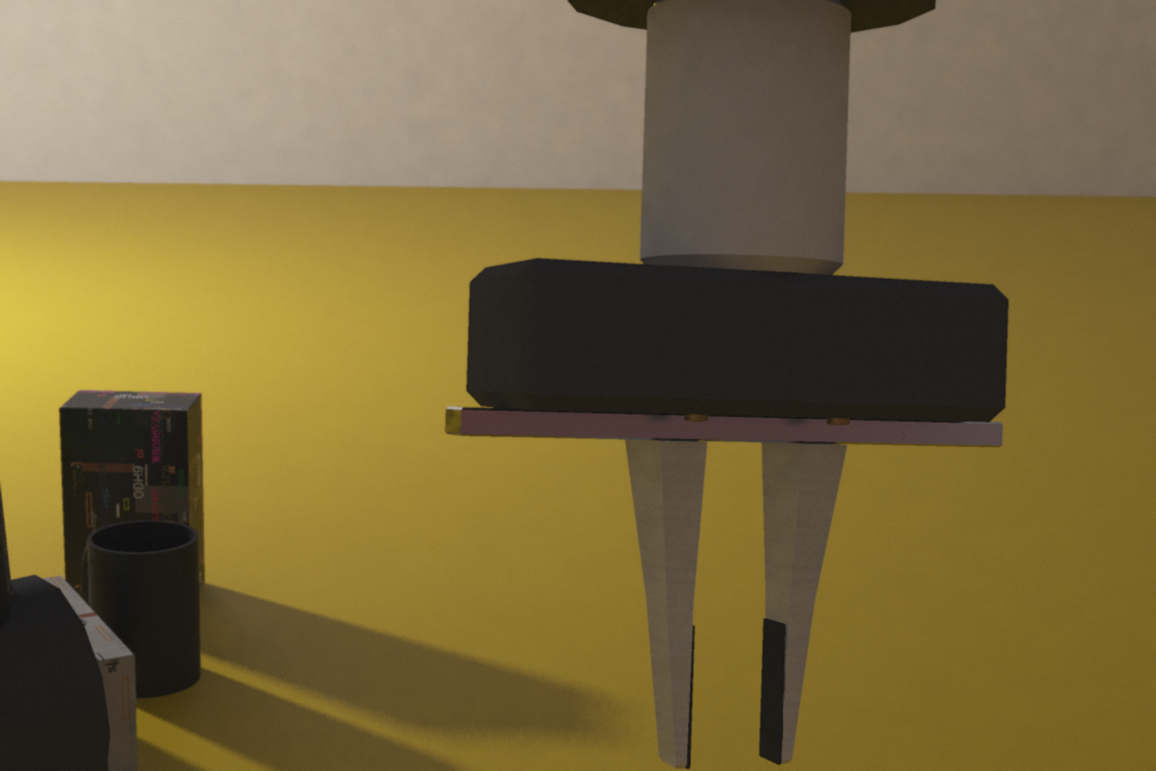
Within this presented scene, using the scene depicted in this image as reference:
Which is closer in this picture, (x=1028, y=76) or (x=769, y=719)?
(x=769, y=719)

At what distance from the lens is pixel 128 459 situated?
4.700ft

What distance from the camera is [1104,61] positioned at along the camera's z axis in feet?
14.627

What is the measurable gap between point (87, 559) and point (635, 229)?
2.436m

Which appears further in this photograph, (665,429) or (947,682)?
(947,682)

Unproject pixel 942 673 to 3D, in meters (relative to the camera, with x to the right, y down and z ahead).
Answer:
(0.281, 0.223, 1.374)

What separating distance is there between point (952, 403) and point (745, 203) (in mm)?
66

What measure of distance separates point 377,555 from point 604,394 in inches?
49.74

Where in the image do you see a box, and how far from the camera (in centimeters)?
(129, 465), 143.3 centimeters

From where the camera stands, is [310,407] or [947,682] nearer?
[947,682]

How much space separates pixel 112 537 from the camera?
1.318 metres

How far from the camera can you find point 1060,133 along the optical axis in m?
4.485

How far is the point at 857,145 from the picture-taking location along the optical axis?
4.417 meters

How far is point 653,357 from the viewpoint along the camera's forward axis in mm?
369

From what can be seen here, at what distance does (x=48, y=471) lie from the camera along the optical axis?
183.3cm

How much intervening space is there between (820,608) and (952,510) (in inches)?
13.51

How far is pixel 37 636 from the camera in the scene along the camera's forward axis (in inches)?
29.87

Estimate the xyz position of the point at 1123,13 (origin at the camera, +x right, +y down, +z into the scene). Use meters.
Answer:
(1.360, -0.928, 4.437)
